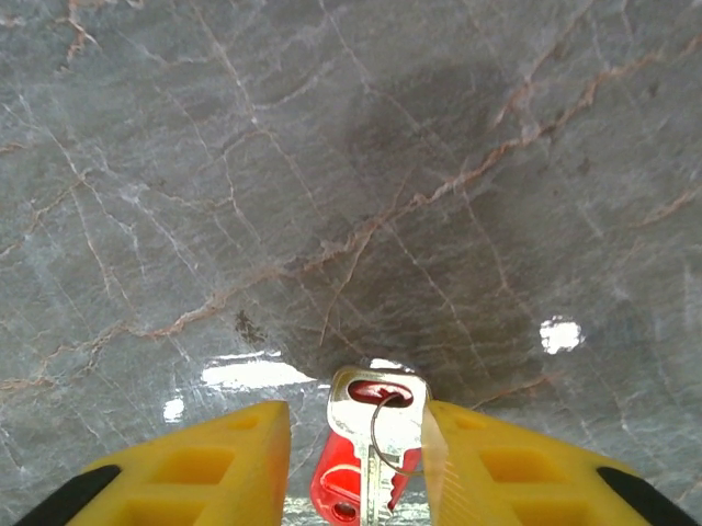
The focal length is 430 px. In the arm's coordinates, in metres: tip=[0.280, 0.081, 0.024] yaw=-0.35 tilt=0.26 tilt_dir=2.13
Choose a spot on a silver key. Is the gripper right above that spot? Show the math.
Silver key: at (398, 424)
Where the gripper would land: (361, 405)
Offset right in the image: about 0.009 m
Offset up in the image: about -0.004 m
Image right, in the arm's axes = (cos(yaw), sin(yaw)) = (cos(-0.35), sin(-0.35)) = (0.939, -0.343)
Image up, in the arm's axes = (-sin(yaw), cos(yaw)) = (0.343, 0.939)
Move = offset right * image right + offset up * image up = 0.009 * (0.939, -0.343) + (-0.004) * (0.343, 0.939) = (0.007, -0.007) m
New position = tip + move = (0.280, 0.081) + (0.007, -0.007) = (0.287, 0.074) m
Length of the move = sqrt(0.007^2 + (-0.007)^2) = 0.010 m
Lined up (within 0.02 m)? 0.010 < 0.02, so yes
